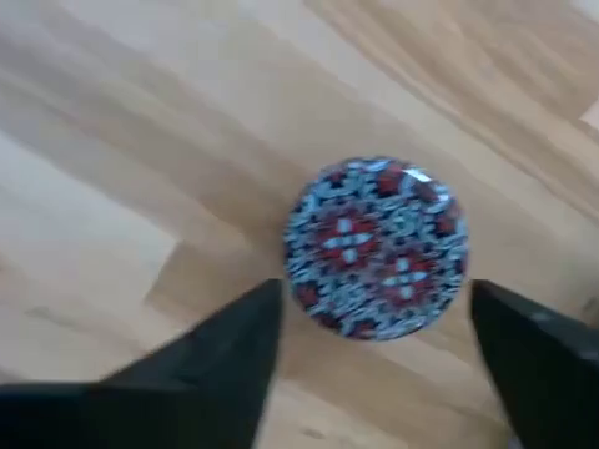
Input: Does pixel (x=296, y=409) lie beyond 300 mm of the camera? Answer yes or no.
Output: No.
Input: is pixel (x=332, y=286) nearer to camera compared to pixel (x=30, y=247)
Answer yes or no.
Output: Yes.
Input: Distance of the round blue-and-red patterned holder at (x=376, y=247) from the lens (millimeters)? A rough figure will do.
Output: In camera coordinates, the round blue-and-red patterned holder at (x=376, y=247) has a depth of 112 mm.
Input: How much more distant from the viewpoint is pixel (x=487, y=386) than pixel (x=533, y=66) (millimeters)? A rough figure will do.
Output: The offset in depth of pixel (x=487, y=386) relative to pixel (x=533, y=66) is 25 mm.
